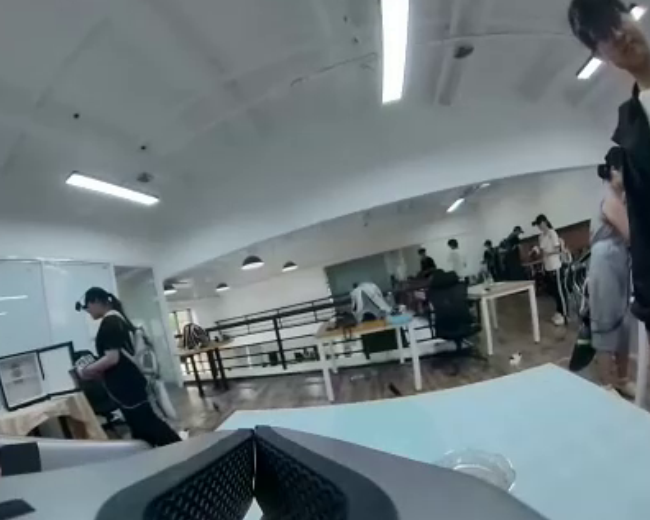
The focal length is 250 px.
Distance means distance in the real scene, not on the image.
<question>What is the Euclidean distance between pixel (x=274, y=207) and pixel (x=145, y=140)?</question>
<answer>1.96 m</answer>
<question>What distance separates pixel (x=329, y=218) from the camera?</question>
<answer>3.40 m</answer>
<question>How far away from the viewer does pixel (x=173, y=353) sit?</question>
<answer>3.31 m</answer>
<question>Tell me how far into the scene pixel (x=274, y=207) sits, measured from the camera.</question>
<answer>3.51 m</answer>
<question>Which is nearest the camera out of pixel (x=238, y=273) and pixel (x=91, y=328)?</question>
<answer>pixel (x=91, y=328)</answer>
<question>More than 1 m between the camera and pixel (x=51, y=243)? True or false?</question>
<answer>true</answer>
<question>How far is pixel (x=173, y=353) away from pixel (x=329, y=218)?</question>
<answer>3.20 m</answer>
